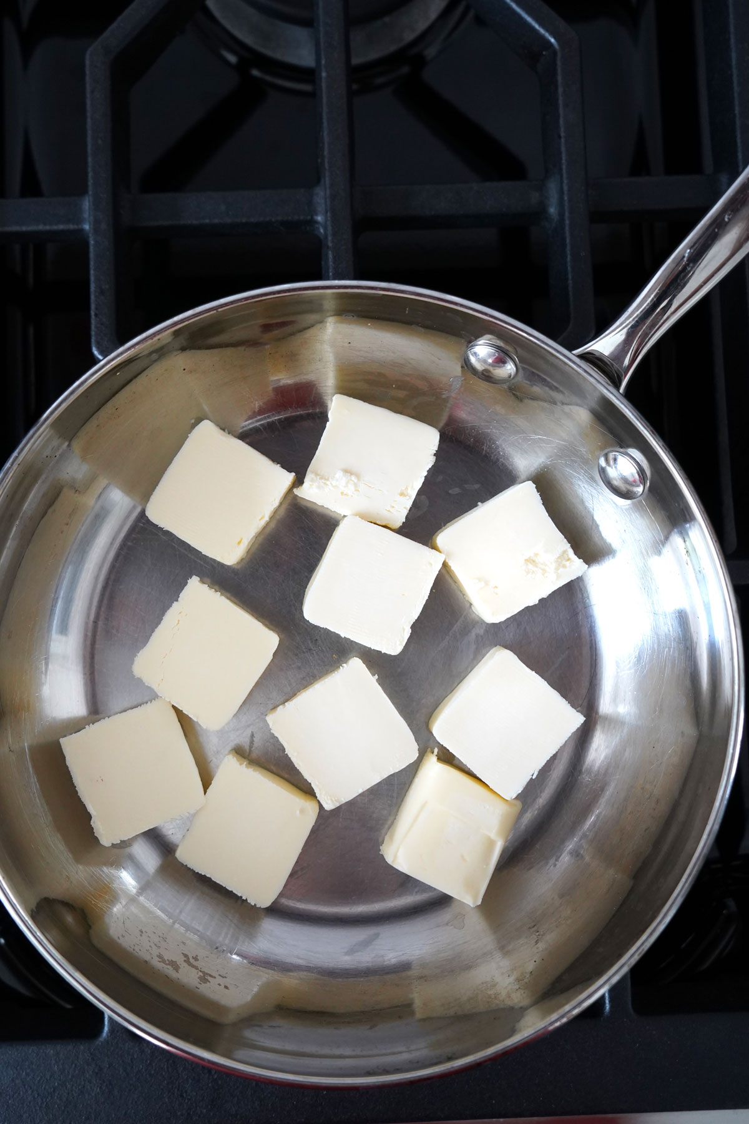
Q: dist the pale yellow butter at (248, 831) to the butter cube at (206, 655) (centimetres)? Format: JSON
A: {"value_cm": 6}
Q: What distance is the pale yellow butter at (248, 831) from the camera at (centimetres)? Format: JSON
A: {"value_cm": 36}
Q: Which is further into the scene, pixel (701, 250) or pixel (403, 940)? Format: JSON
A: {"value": "pixel (403, 940)"}
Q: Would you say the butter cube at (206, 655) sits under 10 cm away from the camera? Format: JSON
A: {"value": false}
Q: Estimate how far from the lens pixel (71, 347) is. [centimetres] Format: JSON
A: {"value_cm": 37}
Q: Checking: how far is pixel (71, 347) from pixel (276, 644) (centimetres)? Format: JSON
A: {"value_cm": 11}
